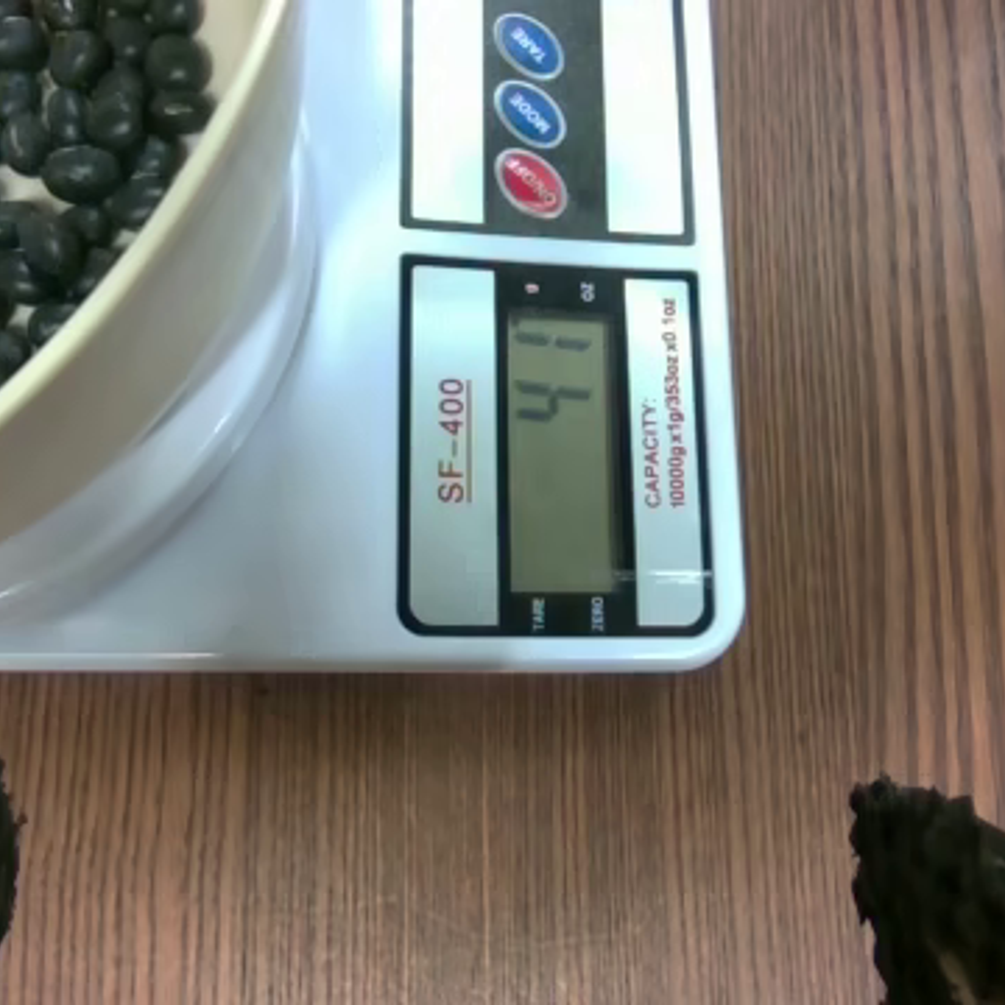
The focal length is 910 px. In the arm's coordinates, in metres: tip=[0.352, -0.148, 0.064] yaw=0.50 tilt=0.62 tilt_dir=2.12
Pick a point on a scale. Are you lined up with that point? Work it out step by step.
Scale: at (316, 531)
Going straight down, the gripper lands at: (465, 749)
Gap right in the image ~ -0.025 m
Gap up in the image ~ 0.038 m
Image right, in the arm's axes = (cos(yaw), sin(yaw)) = (cos(0.50), sin(0.50)) = (0.878, 0.479)
Image up, in the arm's axes = (-sin(yaw), cos(yaw)) = (-0.479, 0.878)
Move = gap right * image right + gap up * image up = -0.025 * (0.878, 0.479) + 0.038 * (-0.479, 0.878) = (-0.040, 0.021) m
Target = tip + move = (0.352, -0.148) + (-0.040, 0.021) = (0.312, -0.127) m
Distance to move = sqrt((-0.040)**2 + 0.021**2) = 0.045 m
Lined up (within 0.02 m)? 0.045 >= 0.02, so no
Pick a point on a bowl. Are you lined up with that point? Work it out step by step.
Bowl: at (37, 420)
Going straight down, the gripper lands at: (465, 749)
Gap right in the image ~ -0.035 m
Gap up in the image ~ 0.038 m
Image right, in the arm's axes = (cos(yaw), sin(yaw)) = (cos(0.50), sin(0.50)) = (0.878, 0.479)
Image up, in the arm's axes = (-sin(yaw), cos(yaw)) = (-0.479, 0.878)
Move = gap right * image right + gap up * image up = -0.035 * (0.878, 0.479) + 0.038 * (-0.479, 0.878) = (-0.049, 0.017) m
Target = tip + move = (0.352, -0.148) + (-0.049, 0.017) = (0.303, -0.131) m
Distance to move = sqrt((-0.049)**2 + 0.017**2) = 0.052 m
Lined up (within 0.02 m)? 0.052 >= 0.02, so no
